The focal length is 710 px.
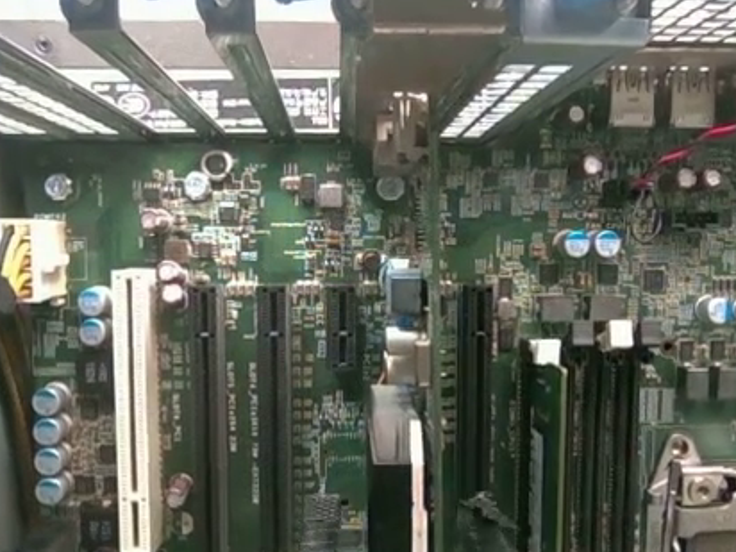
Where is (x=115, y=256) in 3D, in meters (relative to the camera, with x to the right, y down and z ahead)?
(-0.077, -0.006, 0.214)

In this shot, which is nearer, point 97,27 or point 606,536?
point 97,27

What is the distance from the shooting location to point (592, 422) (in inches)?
8.55

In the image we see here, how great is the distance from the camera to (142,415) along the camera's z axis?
20.3 cm

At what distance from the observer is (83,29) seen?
107 mm

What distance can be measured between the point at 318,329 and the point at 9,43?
0.124 meters

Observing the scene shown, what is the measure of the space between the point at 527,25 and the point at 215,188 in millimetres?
128

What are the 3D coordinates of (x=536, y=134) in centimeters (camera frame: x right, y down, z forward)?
(5.2, -4.3, 21.6)

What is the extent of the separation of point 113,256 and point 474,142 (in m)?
0.114

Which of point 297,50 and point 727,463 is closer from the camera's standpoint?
point 297,50

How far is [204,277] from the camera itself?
21.5 cm

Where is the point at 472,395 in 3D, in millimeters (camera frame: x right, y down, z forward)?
(32, 37, 216)

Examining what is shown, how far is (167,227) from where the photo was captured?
8.38 inches

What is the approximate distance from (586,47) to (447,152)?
0.349 feet

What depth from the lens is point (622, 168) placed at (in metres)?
0.217

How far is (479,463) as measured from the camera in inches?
8.50

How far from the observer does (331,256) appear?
0.711 ft

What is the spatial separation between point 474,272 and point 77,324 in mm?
122

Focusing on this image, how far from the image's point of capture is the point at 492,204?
0.218 m

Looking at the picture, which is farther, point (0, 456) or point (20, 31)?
point (0, 456)

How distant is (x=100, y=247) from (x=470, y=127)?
0.378 ft
